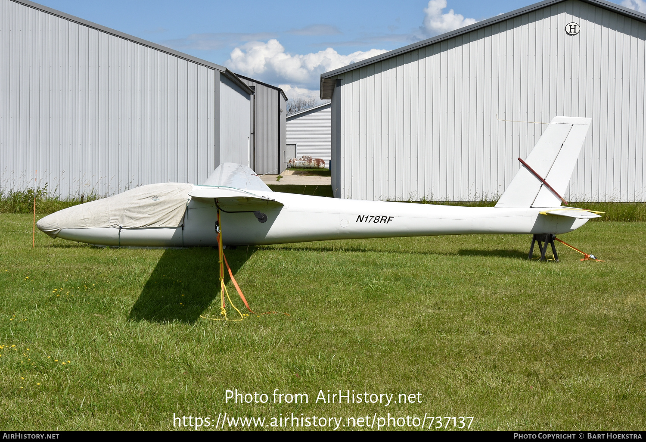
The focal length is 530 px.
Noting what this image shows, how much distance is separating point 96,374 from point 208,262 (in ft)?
13.5

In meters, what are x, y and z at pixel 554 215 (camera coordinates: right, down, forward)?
(3.95, -0.09, 9.00)

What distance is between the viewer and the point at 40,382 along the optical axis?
14.6 ft

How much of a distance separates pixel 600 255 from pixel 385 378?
24.0 ft

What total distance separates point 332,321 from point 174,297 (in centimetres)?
219

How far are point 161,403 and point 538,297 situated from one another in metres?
5.09

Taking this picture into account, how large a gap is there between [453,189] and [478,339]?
12177mm

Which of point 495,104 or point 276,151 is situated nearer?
point 495,104

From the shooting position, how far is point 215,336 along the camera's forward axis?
5508mm

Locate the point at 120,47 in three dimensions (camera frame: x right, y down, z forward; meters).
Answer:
(-6.58, -5.65, 17.16)

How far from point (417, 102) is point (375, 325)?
1249cm

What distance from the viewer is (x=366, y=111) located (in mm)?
17203

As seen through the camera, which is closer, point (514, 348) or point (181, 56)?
point (514, 348)

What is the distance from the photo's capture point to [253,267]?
335 inches

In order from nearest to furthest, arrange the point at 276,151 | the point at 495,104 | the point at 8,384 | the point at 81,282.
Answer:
1. the point at 8,384
2. the point at 81,282
3. the point at 495,104
4. the point at 276,151

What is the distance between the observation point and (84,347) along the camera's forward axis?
5.15 m

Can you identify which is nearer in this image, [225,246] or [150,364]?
[150,364]

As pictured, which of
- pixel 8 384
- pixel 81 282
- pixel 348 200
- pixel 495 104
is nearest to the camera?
pixel 8 384

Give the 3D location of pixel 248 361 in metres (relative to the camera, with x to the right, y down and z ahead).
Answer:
(-0.69, 1.30, 4.88)

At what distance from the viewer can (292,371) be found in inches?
184

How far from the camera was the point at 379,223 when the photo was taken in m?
9.01

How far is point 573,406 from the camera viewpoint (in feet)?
13.4

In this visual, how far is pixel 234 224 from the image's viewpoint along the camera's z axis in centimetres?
934
